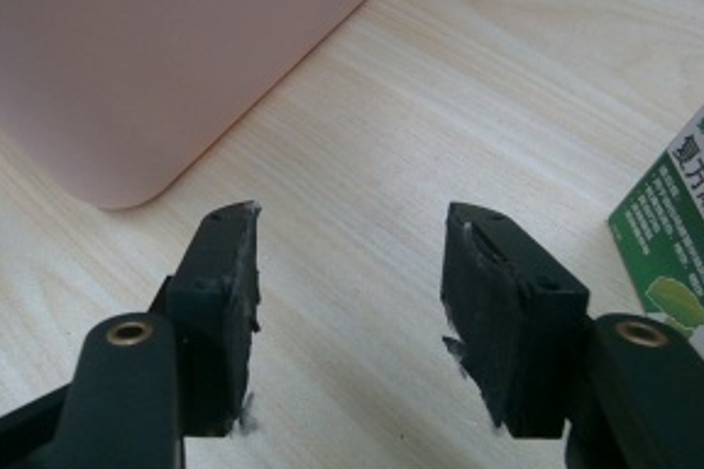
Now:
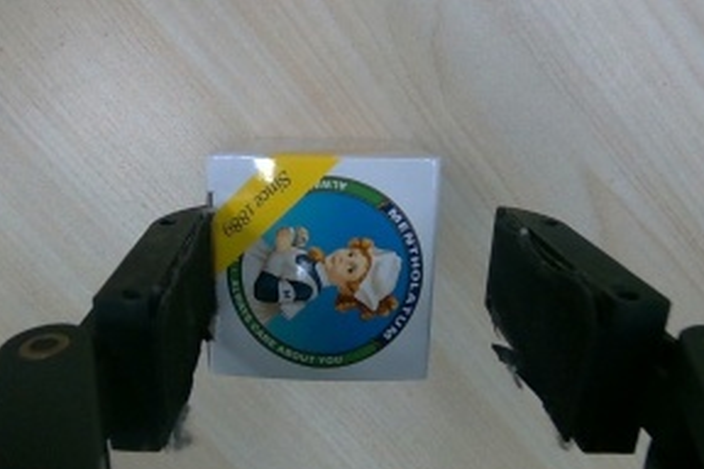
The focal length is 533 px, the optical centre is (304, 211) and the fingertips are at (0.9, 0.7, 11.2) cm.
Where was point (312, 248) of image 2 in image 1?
out of view
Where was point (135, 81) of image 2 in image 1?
[474, 189]
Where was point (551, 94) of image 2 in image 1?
out of view
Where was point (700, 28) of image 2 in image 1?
out of view
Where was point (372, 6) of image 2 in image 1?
[668, 98]
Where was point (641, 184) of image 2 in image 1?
out of view
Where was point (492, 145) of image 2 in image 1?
out of view
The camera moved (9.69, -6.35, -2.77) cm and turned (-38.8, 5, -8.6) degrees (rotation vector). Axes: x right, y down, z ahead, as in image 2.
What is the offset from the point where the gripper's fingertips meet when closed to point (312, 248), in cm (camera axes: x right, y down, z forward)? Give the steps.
Match in image 1: out of view, so can't triangulate
Estimated depth ≈ 8.4 cm
Right of the camera = (x - centre x) · depth / focal length = (312 - 304) · 8.4 / 533 = 0.1 cm
Down from the camera = (y - centre y) · depth / focal length = (248 - 211) · 8.4 / 533 = 0.6 cm
From the fingertips = (right, down, depth) - fingertips = (0.1, 0.6, 8.4) - (0.9, 0.7, 11.2) = (-0.8, -0.1, -2.8) cm
Between the fingers? maybe
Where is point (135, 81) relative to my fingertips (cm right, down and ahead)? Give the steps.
Match in image 1: (474, 189)
Lens distortion: small
With the camera's turn undone = (474, 189) rotated by (38.8, -5, 8.6) degrees = (499, -211)
Shift in x = 499 - 135 = 364 px
Pixels from centre = 499 - 304 = 195 px
Depth = (focal length · move right - pixels from centre · move ahead) / shift = (533 · 9.69 - 195 · (-2.77)) / 364 = (5164.77 - (-540.15)) / 364 = 5704.92 / 364 = 15.7 cm
Right of the camera = (x - centre x) · depth / focal length = (135 - 304) · 15.7 / 533 = -5.0 cm
Down from the camera = (y - centre y) · depth / focal length = (81 - 211) · 15.7 / 533 = -3.8 cm
From the fingertips = (right, down, depth) - fingertips = (-5.0, -3.8, 15.7) - (0.9, 0.7, 11.2) = (-5.9, -4.5, 4.5) cm
Between the fingers? no
